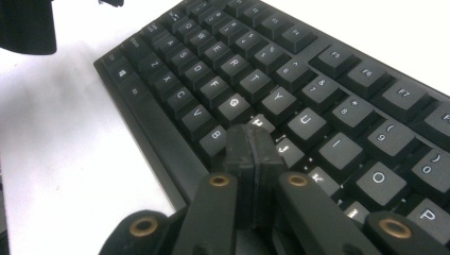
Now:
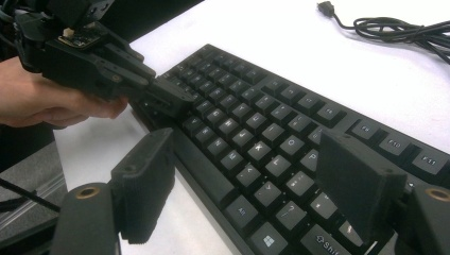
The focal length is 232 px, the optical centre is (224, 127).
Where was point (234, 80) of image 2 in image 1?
[262, 43]
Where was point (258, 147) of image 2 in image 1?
[314, 180]
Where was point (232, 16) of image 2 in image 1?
out of view
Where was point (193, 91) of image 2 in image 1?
[195, 58]
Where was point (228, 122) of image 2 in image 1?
[256, 122]
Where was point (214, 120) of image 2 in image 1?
[231, 115]
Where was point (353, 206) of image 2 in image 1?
on the gripper
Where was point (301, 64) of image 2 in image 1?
[365, 20]
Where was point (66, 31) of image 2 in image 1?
out of view
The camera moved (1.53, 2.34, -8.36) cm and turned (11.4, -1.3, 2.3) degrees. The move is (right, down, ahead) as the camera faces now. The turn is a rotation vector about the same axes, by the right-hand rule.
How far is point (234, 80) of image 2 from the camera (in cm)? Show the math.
Match in image 1: (262, 43)
Lens distortion: small
Corrected for the turn = (262, 43) rotated by (-11.4, 1.3, -2.3) degrees = (263, 91)
Disparity in x = 263 - 234 = 29 px
Pixels from centre = 263 - 224 = 39 px
Depth = (focal length × move right - pixels from centre × move ahead) / disparity = (232 × 1.53 - 39 × (-8.36)) / 29 = (354.96 - (-326.04)) / 29 = 681 / 29 = 23.5 cm
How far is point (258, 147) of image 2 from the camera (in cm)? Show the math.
Match in image 1: (314, 180)
Lens distortion: small
Corrected for the turn = (314, 180) rotated by (-11.4, 1.3, -2.3) degrees = (330, 228)
Disparity in y = 228 - 147 = 81 px
Pixels from centre = 228 - 127 = 101 px
Depth = (focal length × move down - pixels from centre × move ahead) / disparity = (232 × 2.34 - 101 × (-8.36)) / 81 = (542.88 - (-844.36)) / 81 = 1387.24 / 81 = 17.1 cm
